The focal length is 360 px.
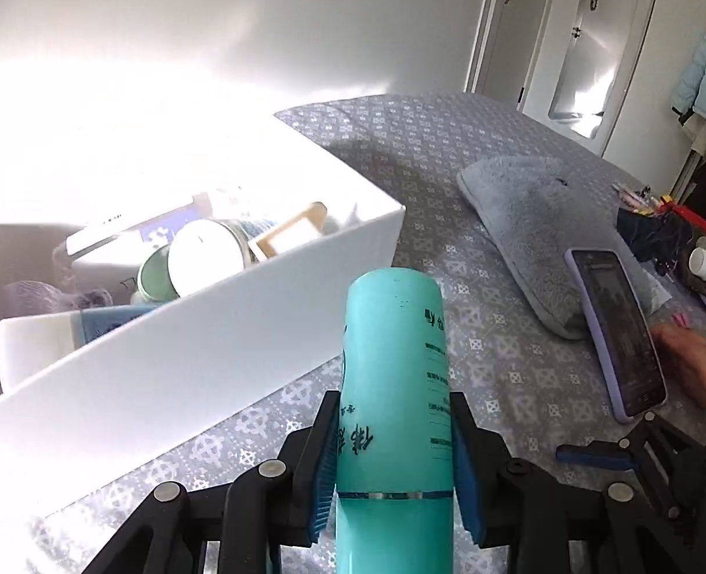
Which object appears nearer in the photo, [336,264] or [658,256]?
[336,264]

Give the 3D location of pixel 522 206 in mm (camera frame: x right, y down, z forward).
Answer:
(166, -82, 315)

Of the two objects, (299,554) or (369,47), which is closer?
(299,554)

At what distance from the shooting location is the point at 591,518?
0.053 m

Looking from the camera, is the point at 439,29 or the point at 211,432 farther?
the point at 439,29

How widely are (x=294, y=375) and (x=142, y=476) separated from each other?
123 mm

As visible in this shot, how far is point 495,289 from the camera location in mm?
285

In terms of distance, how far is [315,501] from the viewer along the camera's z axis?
7.1cm

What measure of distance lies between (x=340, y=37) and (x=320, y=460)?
4.151 ft

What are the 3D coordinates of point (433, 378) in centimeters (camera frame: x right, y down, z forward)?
(2.5, 2.8, 10.5)

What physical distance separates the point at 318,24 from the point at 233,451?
118.4 centimetres

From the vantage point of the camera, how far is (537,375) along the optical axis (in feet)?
0.746

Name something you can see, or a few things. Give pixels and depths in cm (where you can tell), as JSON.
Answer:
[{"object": "teal bottle", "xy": [391, 446], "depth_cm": 9.1}, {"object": "grey plush cushion", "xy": [534, 237], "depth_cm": 29.3}, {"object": "patterned grey bedspread", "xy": [435, 168], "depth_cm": 42.4}, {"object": "white tube", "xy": [47, 342]}, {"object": "round tin", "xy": [209, 260]}, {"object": "phone", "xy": [617, 330], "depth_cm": 22.5}]

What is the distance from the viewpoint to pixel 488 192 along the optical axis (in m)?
0.339

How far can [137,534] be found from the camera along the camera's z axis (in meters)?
0.053

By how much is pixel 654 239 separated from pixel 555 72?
198.7 centimetres

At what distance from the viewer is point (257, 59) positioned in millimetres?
873

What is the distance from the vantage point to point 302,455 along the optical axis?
0.085m
